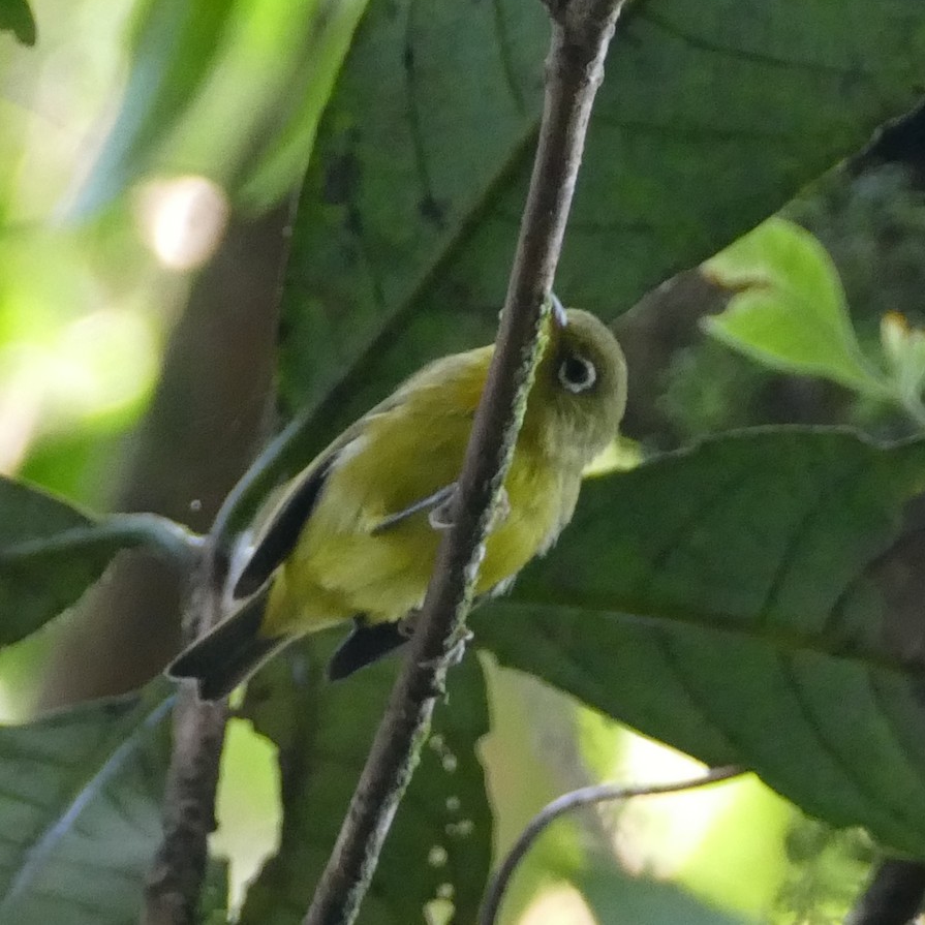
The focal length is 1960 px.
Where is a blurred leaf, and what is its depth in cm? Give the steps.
Location: (789, 306)
Edge pixels: (733, 244), (871, 396)
Apparent size = sqrt((871 - 733)**2 + (396 - 244)**2) = 205 px
Real size ~ 3.5 cm
Distance from the camera = focal length * real size / apparent size = 1960 * 3.5 / 205 = 33.5 cm
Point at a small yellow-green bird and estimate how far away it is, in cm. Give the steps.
Location: (406, 501)
Edge pixels: (172, 676), (618, 348)
Apparent size = sqrt((618 - 172)**2 + (676 - 348)**2) = 554 px
Real size ~ 9.4 cm
Distance from the camera = focal length * real size / apparent size = 1960 * 9.4 / 554 = 33.3 cm
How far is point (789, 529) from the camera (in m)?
0.294
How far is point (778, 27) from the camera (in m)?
0.288
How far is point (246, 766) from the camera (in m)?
0.456
